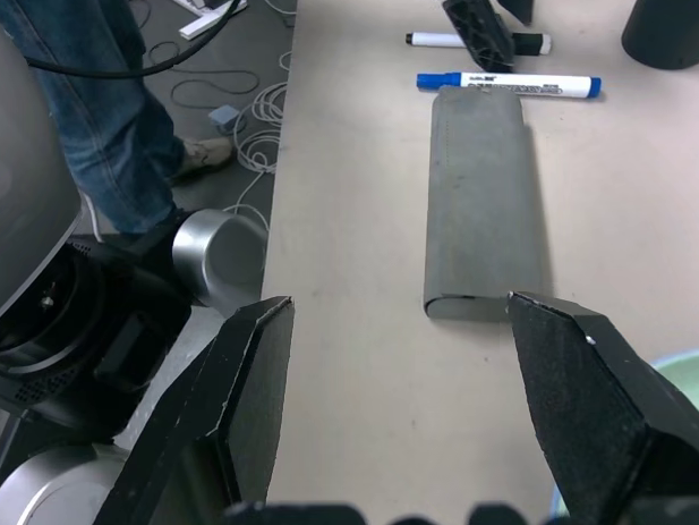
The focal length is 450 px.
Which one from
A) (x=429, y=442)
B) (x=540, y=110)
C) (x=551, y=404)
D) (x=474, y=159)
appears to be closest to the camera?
(x=551, y=404)

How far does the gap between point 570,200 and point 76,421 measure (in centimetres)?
37.6

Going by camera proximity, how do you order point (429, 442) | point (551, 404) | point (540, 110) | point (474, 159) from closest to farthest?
point (551, 404) → point (429, 442) → point (474, 159) → point (540, 110)

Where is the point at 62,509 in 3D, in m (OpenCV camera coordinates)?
(-0.199, 0.172, 0.308)

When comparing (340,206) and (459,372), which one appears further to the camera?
(340,206)

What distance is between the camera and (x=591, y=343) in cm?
7.1

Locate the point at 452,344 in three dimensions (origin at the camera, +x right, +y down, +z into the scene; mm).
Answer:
(54, 42, 232)

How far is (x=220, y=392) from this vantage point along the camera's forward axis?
65 millimetres

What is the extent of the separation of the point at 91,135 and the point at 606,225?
2.623ft

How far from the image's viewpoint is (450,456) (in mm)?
207

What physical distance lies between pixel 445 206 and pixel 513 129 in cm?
7.1

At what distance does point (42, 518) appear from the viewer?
0.991ft

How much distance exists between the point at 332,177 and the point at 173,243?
171 millimetres

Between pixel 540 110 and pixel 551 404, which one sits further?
pixel 540 110

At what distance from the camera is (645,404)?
61 mm

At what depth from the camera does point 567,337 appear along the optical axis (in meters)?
0.08

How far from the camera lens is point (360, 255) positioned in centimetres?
26.1

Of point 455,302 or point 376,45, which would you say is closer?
point 455,302

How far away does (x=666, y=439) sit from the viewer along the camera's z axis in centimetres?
5.8

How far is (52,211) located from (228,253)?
163mm

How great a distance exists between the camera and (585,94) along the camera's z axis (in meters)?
0.31

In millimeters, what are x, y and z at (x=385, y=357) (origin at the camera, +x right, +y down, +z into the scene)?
(19, 49, 231)
